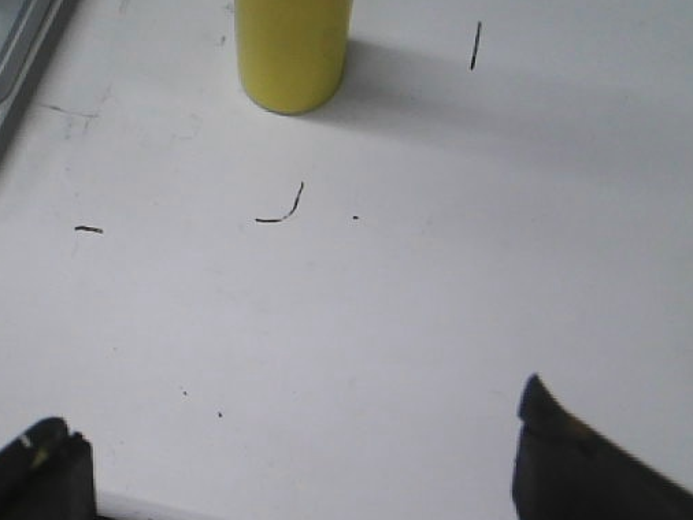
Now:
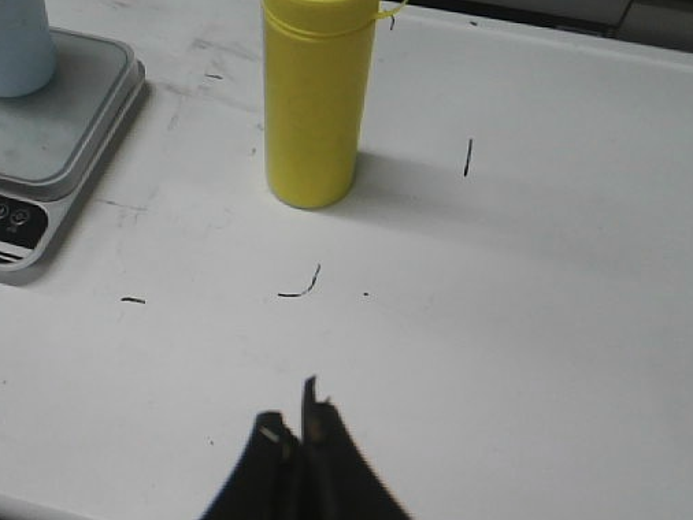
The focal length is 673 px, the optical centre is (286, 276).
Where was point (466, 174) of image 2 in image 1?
[473, 67]
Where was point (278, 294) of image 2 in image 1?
[256, 220]
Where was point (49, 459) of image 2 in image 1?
[4, 417]
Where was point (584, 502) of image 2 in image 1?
hidden
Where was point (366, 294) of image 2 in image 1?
[355, 218]
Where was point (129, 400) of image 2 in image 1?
[90, 347]
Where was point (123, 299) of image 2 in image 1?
[77, 227]
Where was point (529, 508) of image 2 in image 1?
hidden
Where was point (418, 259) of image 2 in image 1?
[415, 173]
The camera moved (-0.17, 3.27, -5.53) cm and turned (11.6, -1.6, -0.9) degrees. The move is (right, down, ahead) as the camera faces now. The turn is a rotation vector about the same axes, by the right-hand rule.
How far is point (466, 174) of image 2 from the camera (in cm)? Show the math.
Same point in image 1: (473, 67)
Lens distortion: small
Corrected for the turn = (473, 67) rotated by (-11.6, 1.6, 0.9) degrees = (488, 211)
Parallax in y = 211 − 174 = 37 px
Pixels from centre = 211 − 276 = -65 px
Depth = (focal length × move down − pixels from centre × move ahead) / parallax = (673 × 3.27 − (-65) × (-5.53)) / 37 = (2200.71 − 359.45) / 37 = 1841.26 / 37 = 49.8 cm
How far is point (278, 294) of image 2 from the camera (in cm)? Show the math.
Same point in image 1: (256, 220)
Lens distortion: small
Corrected for the turn = (256, 220) rotated by (-11.6, 1.6, 0.9) degrees = (275, 356)
Parallax in y = 356 − 294 = 62 px
Pixels from centre = 356 − 276 = 80 px
Depth = (focal length × move down − pixels from centre × move ahead) / parallax = (673 × 3.27 − 80 × (-5.53)) / 62 = (2200.71 − (-442.4)) / 62 = 2643.11 / 62 = 42.6 cm
